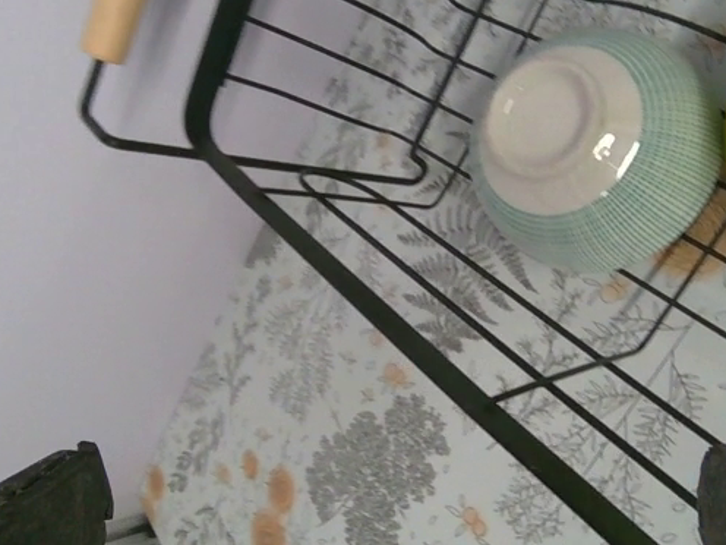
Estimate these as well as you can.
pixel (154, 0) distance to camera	342 millimeters
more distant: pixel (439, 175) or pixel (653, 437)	Pixel (439, 175)
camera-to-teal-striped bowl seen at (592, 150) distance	238 millimeters
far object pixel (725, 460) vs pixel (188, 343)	Pixel (188, 343)
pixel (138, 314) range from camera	474 millimeters
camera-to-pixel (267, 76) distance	416 millimeters
